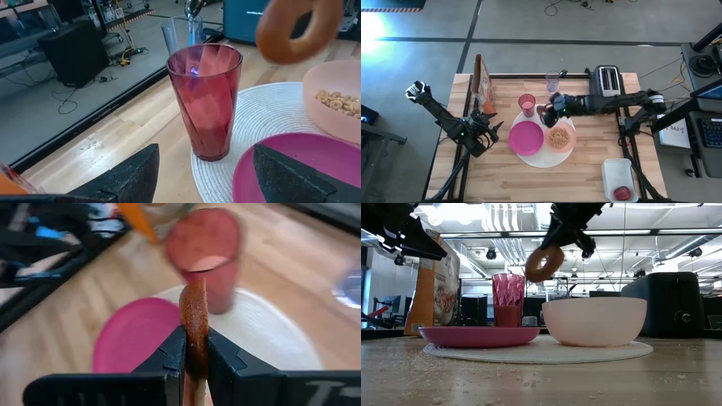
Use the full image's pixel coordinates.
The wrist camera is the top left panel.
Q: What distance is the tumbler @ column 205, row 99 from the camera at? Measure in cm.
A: 23.2
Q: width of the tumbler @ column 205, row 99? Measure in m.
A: 0.074
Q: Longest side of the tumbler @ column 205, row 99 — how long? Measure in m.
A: 0.150
